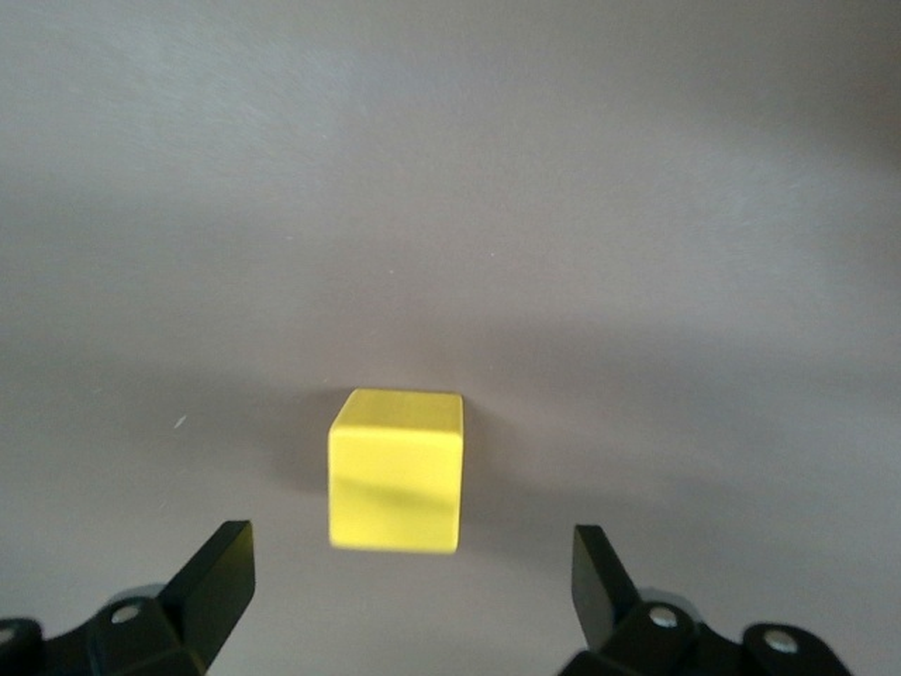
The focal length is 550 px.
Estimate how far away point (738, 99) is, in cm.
21.8
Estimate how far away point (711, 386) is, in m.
0.243
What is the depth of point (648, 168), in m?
0.224
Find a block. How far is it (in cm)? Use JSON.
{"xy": [396, 471], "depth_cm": 19.9}
